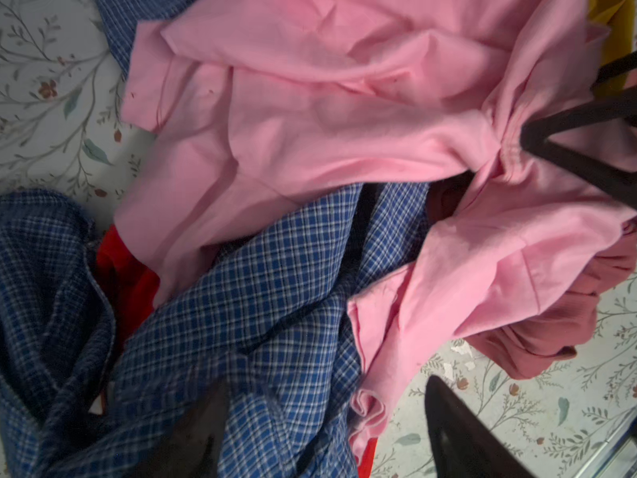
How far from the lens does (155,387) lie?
13.2cm

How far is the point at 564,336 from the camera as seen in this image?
0.589 feet

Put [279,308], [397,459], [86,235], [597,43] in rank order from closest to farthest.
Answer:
[279,308] → [597,43] → [86,235] → [397,459]

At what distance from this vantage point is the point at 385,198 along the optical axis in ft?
0.585

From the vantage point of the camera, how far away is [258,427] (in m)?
0.121

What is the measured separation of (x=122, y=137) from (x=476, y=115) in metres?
0.285

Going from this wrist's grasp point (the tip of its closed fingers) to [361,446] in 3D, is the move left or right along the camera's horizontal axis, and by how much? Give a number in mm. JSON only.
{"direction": "right", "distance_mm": 28}

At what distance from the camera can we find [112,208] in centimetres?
24.3

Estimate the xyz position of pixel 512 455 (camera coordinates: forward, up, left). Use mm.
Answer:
(61, -47, -45)

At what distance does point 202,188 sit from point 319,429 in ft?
0.482

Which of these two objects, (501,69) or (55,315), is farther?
(501,69)

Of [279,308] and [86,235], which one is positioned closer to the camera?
[279,308]

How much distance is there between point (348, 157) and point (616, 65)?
208 millimetres

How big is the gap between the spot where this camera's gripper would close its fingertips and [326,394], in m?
0.053

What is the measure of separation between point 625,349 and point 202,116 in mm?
463

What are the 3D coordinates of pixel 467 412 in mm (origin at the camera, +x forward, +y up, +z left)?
(73, -45, -42)

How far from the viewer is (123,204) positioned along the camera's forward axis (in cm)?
17.2

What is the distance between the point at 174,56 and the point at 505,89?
237 millimetres

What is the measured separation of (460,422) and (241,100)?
193mm

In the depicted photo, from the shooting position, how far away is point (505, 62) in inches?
7.46

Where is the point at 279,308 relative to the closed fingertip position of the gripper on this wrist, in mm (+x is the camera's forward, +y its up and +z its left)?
(42, 18, 21)

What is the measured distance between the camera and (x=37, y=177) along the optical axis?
239 mm

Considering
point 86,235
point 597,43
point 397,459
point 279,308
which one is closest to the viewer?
point 279,308

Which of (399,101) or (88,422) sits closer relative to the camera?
(88,422)

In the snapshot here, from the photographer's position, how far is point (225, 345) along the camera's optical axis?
0.439ft

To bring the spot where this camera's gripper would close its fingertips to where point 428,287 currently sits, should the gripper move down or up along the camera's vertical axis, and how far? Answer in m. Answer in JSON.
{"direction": "up", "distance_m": 0.022}

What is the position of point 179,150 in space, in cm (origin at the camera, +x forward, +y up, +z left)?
(17.5, 5.3, 8.9)
